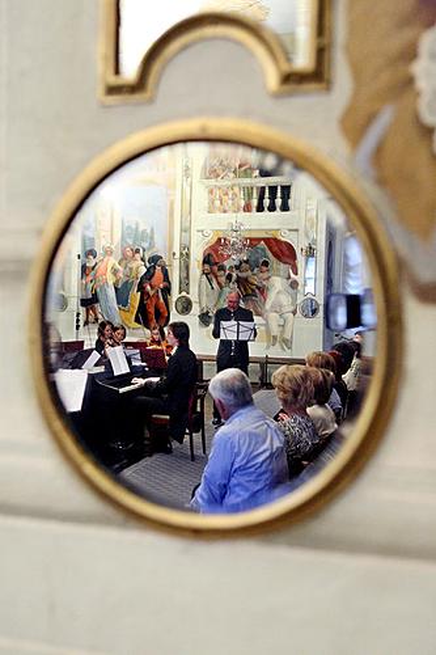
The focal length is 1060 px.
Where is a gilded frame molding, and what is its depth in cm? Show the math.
Location: (382, 346)
Edge pixels: (202, 118), (269, 527)
Apparent span = √((269 − 202)² + (527 − 118)²) = 414 px
True span ≈ 33.6 cm
Distance from the camera = focal length × true span ÷ apparent span = 1060 × 33.6 ÷ 414 = 86.0 cm
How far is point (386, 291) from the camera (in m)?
0.845
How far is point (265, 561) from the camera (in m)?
0.884
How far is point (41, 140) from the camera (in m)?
0.918
